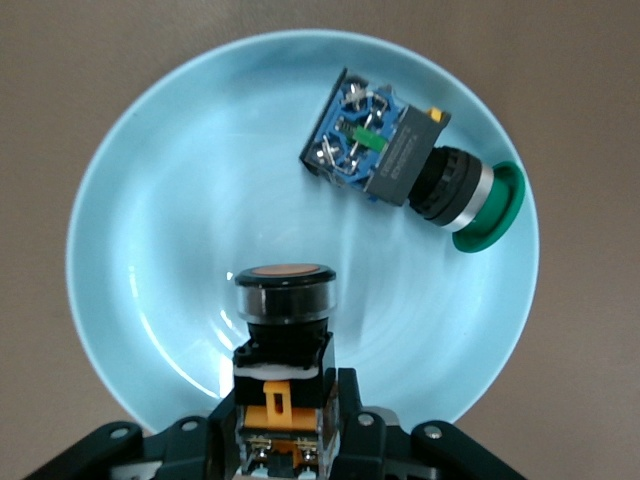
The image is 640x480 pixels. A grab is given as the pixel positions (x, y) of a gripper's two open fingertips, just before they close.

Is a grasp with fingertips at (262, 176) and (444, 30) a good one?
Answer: Yes

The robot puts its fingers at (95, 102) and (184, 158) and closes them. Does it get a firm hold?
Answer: Yes

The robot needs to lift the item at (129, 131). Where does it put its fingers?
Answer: [[293, 183], [410, 35]]

